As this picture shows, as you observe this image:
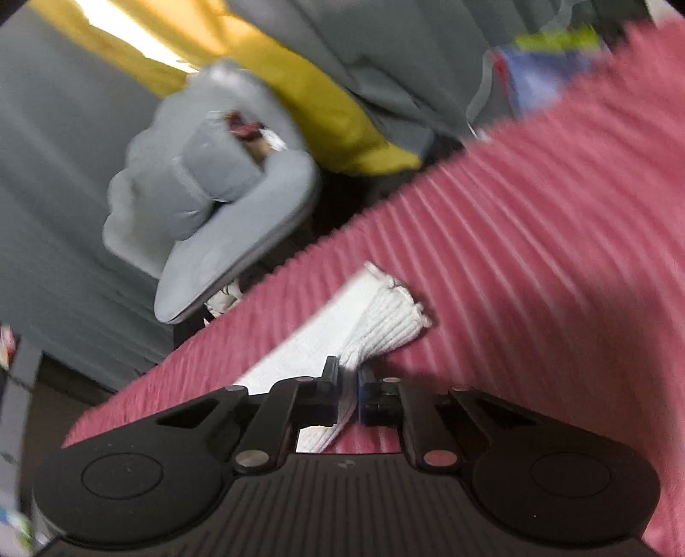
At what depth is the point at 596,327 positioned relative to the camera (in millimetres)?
91

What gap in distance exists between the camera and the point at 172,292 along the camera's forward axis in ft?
1.819

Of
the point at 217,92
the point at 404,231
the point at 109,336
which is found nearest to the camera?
the point at 404,231

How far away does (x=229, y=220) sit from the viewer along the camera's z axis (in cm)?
53.4

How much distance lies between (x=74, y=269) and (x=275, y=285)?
3.442ft

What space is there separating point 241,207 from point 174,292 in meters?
0.212

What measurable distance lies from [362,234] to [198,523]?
0.188m

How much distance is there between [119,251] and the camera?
0.567 m

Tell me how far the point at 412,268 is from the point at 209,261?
440 mm

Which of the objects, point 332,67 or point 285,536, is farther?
point 332,67

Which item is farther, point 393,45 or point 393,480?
point 393,45

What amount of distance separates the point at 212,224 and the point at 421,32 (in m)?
0.646

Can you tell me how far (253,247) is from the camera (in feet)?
1.474

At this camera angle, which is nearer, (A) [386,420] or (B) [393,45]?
(A) [386,420]

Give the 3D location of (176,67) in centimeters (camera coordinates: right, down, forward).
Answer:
(-42.0, -54.5, 55.4)

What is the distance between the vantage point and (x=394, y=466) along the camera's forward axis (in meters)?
0.055

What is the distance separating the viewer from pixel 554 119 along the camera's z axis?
0.151 meters

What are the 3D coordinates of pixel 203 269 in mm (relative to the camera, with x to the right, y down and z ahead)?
(-248, -34, 511)

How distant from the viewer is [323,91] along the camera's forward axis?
571 mm

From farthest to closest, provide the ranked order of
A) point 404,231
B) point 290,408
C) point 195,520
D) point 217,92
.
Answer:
point 217,92 > point 404,231 > point 290,408 > point 195,520

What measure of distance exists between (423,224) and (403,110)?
675mm

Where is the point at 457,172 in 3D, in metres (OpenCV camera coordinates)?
(0.069, -0.073, 0.180)

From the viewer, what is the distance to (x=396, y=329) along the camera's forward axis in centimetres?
13.8
